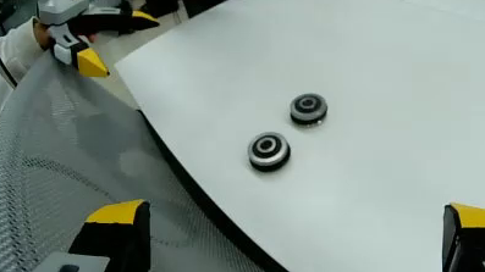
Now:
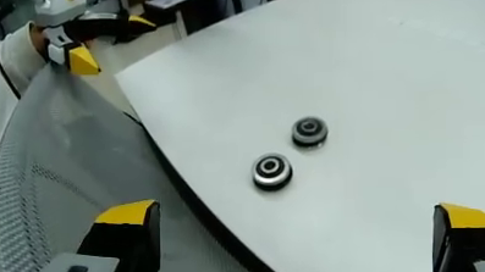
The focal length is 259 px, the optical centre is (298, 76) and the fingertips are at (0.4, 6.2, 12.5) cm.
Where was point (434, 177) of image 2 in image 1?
[437, 158]
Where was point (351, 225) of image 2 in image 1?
[351, 206]
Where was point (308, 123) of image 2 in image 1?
[306, 100]
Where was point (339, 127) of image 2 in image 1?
[338, 104]
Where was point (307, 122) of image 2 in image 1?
[305, 99]
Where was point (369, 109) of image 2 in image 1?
[369, 85]
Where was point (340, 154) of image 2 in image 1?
[339, 132]
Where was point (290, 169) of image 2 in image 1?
[287, 148]
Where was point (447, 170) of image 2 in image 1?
[450, 150]
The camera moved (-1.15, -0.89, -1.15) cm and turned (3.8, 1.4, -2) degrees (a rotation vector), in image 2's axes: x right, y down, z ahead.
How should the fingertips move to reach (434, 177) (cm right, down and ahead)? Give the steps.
Match in image 1: (437, 158)
Lens distortion: too large to triangulate
Depth by eye ≈ 24.2 cm
Right of the camera ≈ 14.9 cm
Down from the camera ≈ 11.1 cm
Offset = (right, down, depth) - fingertips = (14.9, 11.1, 24.2) - (0.4, 6.2, 12.5) = (14.5, 4.9, 11.7) cm
Is that point where the fingertips would close? no
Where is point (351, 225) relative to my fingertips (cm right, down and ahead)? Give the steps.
Match in image 1: (351, 206)
Lens distortion: too large to triangulate
Depth by eye ≈ 21.3 cm
Right of the camera ≈ 5.0 cm
Down from the camera ≈ 14.1 cm
Offset = (right, down, depth) - fingertips = (5.0, 14.1, 21.3) - (0.4, 6.2, 12.5) = (4.6, 7.9, 8.8) cm
Is that point where the fingertips would close? no
